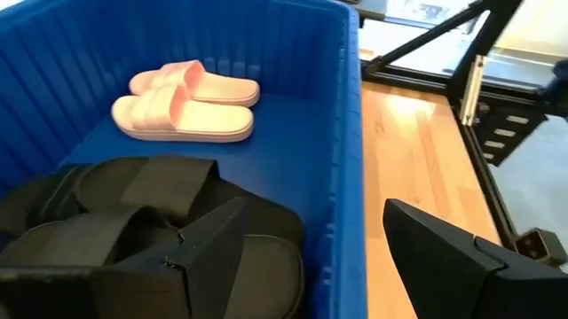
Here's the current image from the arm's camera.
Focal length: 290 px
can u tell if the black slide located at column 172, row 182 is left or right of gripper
That's left.

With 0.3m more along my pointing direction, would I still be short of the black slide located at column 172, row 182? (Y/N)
N

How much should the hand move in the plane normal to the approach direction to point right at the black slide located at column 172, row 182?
You'd move 0.145m to the left and 0.082m down.

